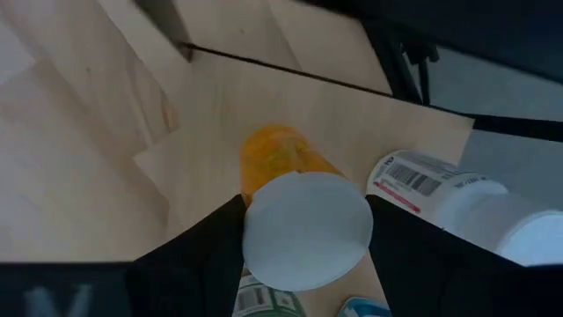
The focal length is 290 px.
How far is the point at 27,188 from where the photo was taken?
19.0 centimetres

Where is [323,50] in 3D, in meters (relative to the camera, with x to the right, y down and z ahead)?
(0.030, -0.082, 0.212)

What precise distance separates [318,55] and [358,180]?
0.10 meters

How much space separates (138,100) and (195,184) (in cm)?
7.5

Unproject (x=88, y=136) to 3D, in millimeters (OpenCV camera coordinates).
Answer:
(-131, -16, 190)

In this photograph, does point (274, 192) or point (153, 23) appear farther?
point (153, 23)

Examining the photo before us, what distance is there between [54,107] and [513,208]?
25.5cm

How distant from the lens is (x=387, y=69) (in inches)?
8.82

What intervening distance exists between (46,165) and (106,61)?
3.19 inches

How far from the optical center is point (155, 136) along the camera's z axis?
200 millimetres

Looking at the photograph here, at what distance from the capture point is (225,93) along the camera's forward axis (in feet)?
0.53

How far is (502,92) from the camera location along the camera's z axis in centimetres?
25.1

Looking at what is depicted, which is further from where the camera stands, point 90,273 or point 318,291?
point 318,291

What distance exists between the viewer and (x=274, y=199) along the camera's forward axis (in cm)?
8.6

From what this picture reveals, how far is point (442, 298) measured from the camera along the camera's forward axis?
6.2 cm

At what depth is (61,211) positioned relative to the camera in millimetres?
198

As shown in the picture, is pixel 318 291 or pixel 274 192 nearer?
pixel 274 192
